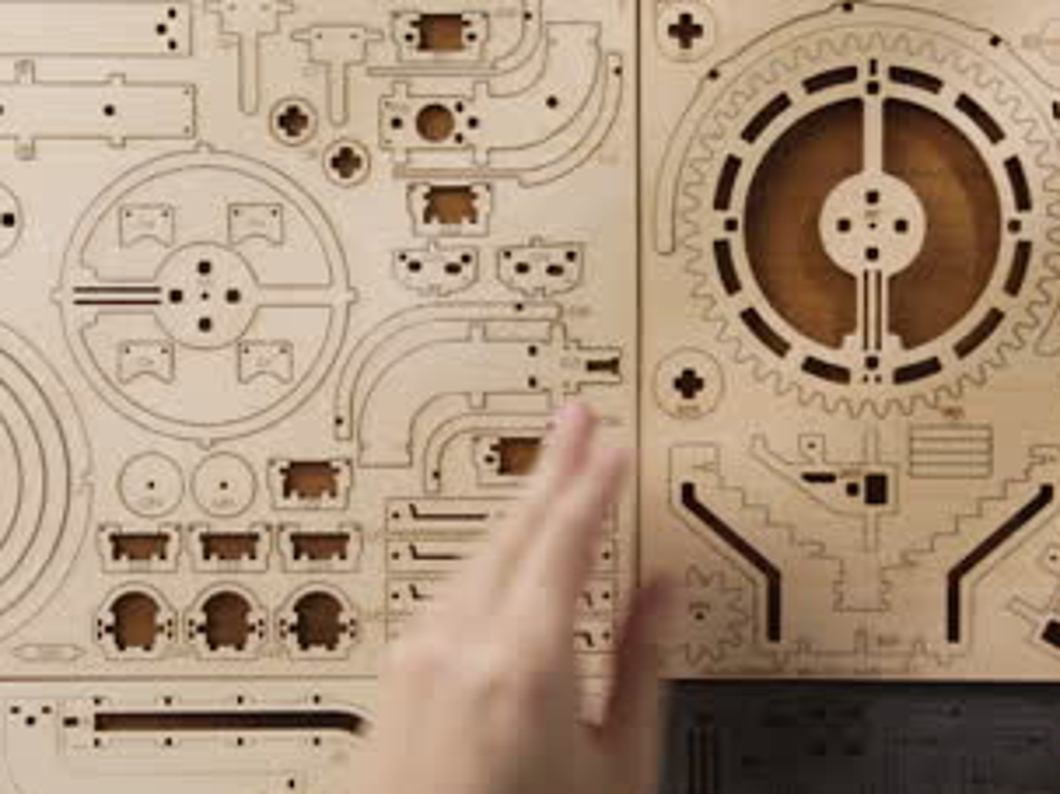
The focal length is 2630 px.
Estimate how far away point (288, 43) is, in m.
0.93
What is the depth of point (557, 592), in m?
0.76
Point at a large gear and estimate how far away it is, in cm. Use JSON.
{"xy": [872, 208], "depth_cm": 92.7}
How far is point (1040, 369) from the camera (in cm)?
92.6
